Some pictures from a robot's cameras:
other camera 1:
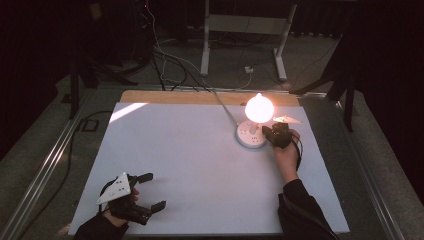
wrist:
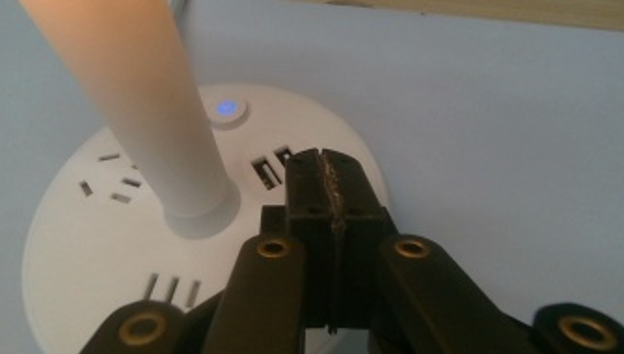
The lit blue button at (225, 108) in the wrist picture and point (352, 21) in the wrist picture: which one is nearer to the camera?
The lit blue button at (225, 108) in the wrist picture
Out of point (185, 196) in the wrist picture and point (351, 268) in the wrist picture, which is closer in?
Point (351, 268) in the wrist picture
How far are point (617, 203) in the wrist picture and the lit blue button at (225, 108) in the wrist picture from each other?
14.6 cm
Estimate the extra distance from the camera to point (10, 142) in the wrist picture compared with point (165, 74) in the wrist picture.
10.9 cm
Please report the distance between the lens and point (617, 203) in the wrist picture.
15.5 cm
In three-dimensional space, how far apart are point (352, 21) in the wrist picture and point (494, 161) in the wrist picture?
11.2 cm
